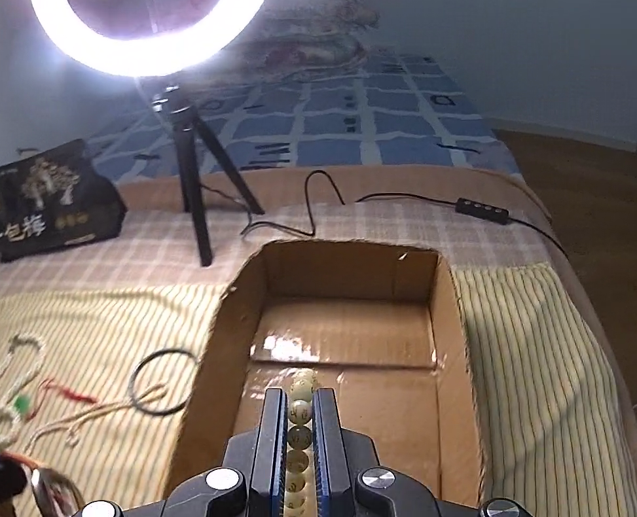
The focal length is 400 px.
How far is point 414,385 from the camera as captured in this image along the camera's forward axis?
0.30 meters

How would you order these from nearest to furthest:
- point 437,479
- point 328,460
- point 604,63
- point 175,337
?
point 328,460 < point 437,479 < point 175,337 < point 604,63

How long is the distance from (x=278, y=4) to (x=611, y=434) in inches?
44.21

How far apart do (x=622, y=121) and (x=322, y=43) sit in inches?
58.84

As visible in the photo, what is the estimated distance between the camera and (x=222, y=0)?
0.32m

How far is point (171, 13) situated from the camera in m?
0.33

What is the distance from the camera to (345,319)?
355mm

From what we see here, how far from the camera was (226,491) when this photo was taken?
2.73 inches

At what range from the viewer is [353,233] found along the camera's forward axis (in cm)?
46.8

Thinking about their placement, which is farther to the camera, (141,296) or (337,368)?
(141,296)

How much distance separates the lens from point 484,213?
1.572 feet

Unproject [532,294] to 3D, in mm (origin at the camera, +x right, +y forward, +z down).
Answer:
(214, 362, 31)

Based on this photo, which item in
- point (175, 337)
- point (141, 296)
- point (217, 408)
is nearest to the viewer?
point (217, 408)

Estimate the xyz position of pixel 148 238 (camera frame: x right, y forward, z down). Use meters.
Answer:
(-0.221, 0.496, -0.029)

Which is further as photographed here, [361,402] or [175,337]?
[175,337]

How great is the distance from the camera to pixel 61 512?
0.11 meters

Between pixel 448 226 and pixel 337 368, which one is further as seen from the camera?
pixel 448 226

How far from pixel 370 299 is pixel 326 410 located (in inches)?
10.70

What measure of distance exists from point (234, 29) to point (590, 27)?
5.621ft

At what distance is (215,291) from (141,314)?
0.268ft

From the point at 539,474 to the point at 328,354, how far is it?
198 millimetres

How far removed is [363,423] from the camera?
0.913ft

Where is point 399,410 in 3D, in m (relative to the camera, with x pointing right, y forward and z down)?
(0.062, 0.284, 0.112)
